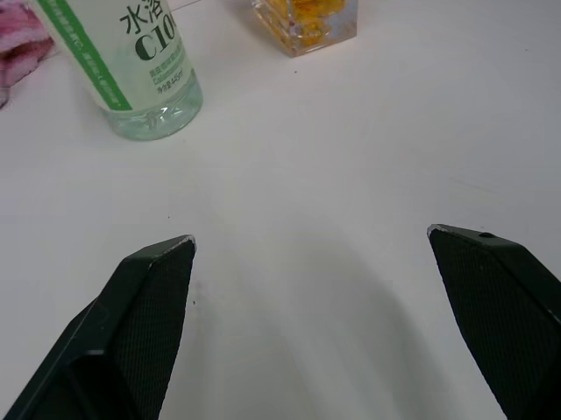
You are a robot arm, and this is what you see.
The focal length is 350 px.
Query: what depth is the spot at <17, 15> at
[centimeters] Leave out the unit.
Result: 25.2
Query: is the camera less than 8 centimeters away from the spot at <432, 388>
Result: No
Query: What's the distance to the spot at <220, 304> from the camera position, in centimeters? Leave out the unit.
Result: 14.2
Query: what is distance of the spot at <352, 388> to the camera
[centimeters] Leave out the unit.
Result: 11.8
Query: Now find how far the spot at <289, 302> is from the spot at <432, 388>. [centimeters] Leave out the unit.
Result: 5.8
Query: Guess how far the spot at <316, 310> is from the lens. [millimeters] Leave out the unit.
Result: 136
